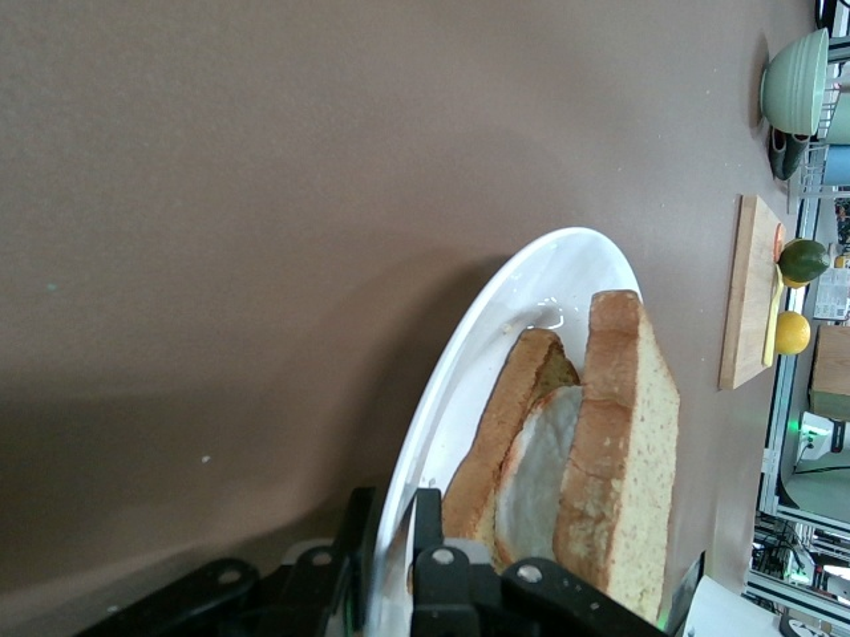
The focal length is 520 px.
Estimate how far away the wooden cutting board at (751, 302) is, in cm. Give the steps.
Real size ≈ 23.5 cm
Endpoints: (741, 383), (764, 202)
Size in the image = sqrt((764 - 741)^2 + (383 - 202)^2) = 182 px
Depth = focal length * real size / size in the image = 520 * 23.5 / 182 = 67.1 cm
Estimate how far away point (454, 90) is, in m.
0.181
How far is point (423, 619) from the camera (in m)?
0.089
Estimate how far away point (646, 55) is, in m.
0.320
